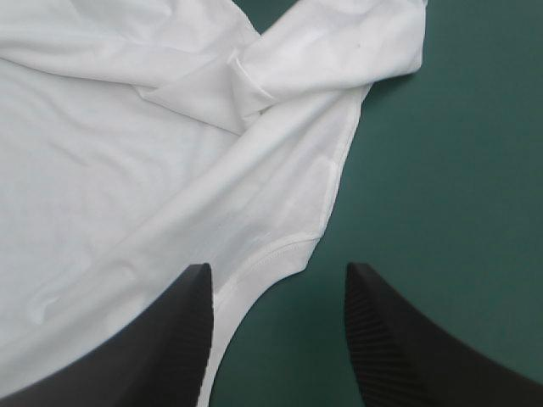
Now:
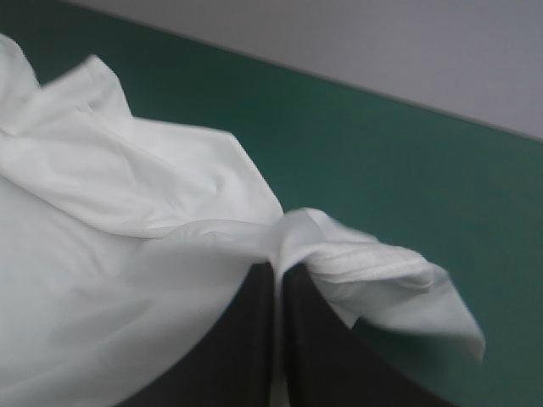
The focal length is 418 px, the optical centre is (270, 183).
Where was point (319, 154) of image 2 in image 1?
out of view
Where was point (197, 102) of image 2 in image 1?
out of view
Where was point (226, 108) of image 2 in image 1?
out of view
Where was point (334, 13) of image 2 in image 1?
out of view
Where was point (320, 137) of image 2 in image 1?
out of view
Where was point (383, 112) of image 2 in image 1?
out of view
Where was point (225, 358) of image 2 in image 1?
on the gripper
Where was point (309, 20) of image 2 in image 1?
out of view
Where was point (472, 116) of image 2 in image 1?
out of view
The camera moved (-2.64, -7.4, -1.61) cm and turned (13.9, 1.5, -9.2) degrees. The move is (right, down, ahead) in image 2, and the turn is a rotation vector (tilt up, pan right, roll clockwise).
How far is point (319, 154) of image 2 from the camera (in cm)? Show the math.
Match in image 1: out of view, so can't triangulate
Estimated depth ≈ 45.2 cm
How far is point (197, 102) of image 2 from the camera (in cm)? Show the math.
Match in image 1: out of view, so can't triangulate
Estimated depth ≈ 48.8 cm
